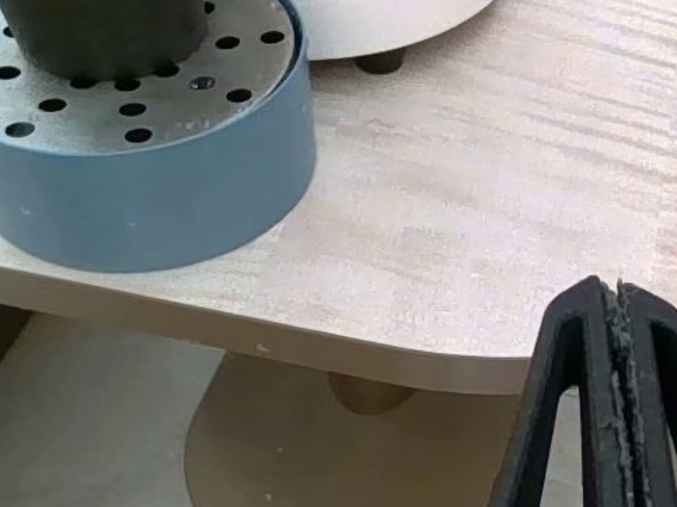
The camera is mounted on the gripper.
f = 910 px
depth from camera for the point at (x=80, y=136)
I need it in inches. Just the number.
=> 11.8
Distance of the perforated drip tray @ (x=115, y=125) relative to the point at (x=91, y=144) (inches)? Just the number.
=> 0.4
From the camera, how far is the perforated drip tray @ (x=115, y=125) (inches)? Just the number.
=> 11.9
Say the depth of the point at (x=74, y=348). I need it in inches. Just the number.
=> 48.6
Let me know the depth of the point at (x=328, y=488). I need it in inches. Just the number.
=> 41.2
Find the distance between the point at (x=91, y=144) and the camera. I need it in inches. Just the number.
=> 11.6
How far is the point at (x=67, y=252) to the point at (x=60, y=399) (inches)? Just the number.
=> 35.9
